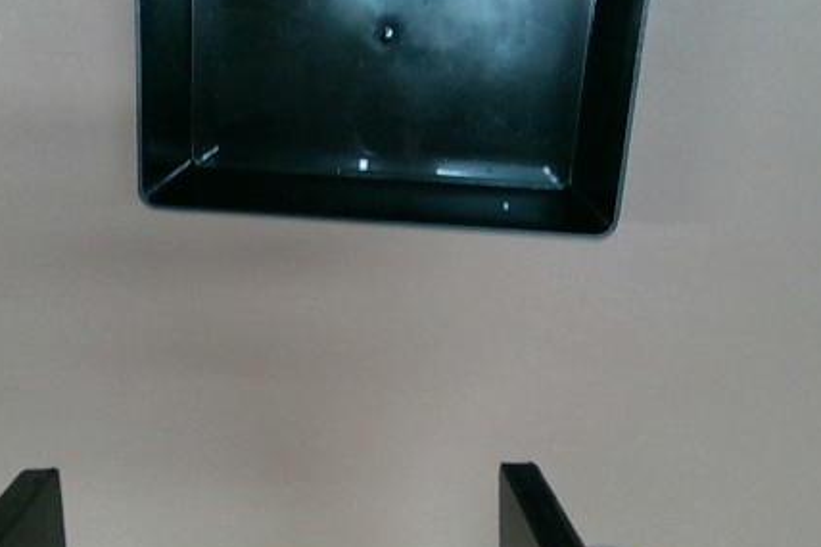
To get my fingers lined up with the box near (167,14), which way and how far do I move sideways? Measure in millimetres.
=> left 104 mm
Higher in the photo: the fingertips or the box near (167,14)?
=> the box near (167,14)
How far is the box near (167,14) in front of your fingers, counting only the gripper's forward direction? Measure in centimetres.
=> 39.5 cm
